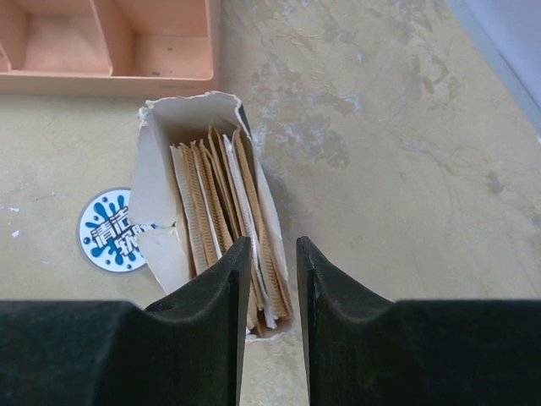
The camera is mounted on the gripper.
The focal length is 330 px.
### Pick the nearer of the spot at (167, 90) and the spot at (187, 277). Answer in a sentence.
The nearer to the camera, of the spot at (167, 90) and the spot at (187, 277), is the spot at (187, 277).

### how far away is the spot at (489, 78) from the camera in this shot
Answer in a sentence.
Looking through the camera, the spot at (489, 78) is about 33.6 cm away.

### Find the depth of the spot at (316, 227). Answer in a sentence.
Seen from the camera, the spot at (316, 227) lies at a depth of 31.5 cm.

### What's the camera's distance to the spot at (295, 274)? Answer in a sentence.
The distance from the camera to the spot at (295, 274) is 31.1 cm.

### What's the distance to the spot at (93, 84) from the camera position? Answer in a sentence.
The camera is separated from the spot at (93, 84) by 28.1 cm.

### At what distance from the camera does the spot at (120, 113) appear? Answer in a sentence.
The image puts the spot at (120, 113) at a depth of 31.0 cm.

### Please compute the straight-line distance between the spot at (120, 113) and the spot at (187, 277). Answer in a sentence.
The Euclidean distance from the spot at (120, 113) to the spot at (187, 277) measures 20.0 cm.

